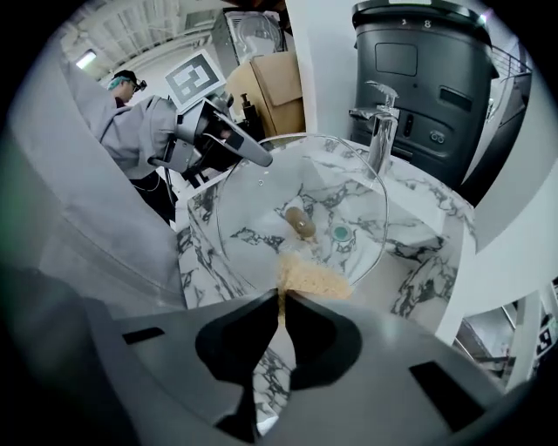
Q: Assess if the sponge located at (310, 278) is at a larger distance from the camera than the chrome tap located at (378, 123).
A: no
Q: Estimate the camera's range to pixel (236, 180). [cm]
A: around 29.0 centimeters
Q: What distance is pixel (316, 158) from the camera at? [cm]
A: around 33.6 centimeters
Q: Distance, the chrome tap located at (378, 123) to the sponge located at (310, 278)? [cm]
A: around 27.3 centimeters
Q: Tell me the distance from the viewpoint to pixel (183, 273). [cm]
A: around 13.7 centimeters
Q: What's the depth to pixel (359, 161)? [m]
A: around 0.288 meters
